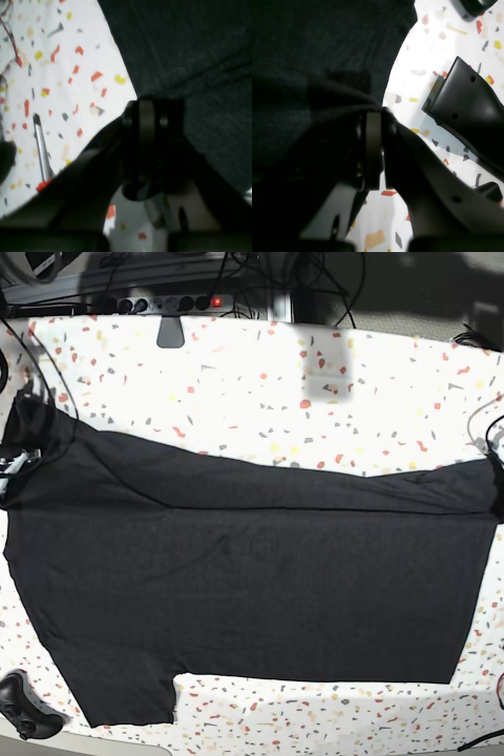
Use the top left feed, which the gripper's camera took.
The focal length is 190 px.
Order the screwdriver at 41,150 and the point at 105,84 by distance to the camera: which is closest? point at 105,84
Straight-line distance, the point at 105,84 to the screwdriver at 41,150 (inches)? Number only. 4.0
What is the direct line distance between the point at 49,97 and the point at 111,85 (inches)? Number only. 3.0
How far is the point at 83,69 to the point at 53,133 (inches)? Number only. 2.8
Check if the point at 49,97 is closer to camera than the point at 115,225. no
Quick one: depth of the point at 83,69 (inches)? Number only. 7.1
